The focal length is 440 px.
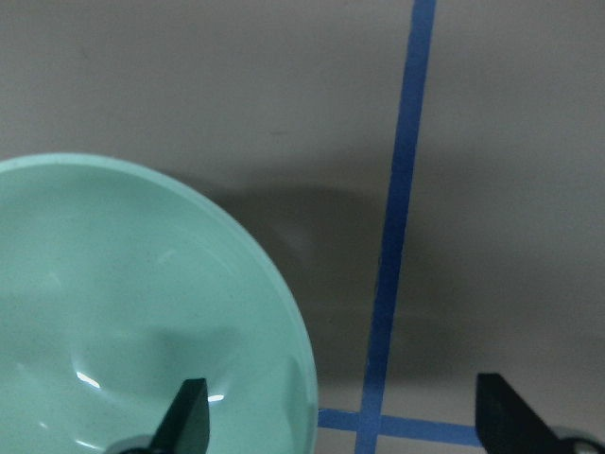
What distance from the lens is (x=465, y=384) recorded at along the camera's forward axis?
0.20m

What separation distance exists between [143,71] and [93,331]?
0.382ft

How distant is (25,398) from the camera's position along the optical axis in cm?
18.3

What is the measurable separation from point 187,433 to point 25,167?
9.0 cm

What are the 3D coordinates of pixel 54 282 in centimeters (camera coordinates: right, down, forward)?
(-10.8, 2.3, 18.8)

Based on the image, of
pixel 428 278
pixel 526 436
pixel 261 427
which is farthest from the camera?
pixel 428 278

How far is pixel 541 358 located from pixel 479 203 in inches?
3.01

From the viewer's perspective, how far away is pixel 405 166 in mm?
192

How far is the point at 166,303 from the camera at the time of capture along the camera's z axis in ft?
0.63

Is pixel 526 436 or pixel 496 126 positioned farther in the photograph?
pixel 496 126

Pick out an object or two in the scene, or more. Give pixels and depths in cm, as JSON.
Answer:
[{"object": "green bowl", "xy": [142, 303], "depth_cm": 19.3}]

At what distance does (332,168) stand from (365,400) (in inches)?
4.23

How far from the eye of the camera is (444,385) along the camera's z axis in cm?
20.1

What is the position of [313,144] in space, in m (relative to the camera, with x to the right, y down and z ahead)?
(0.004, -0.037, 0.192)

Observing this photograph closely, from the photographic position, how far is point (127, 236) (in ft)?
0.62

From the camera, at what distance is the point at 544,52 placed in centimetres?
18.6

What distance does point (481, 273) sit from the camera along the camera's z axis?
0.642 feet
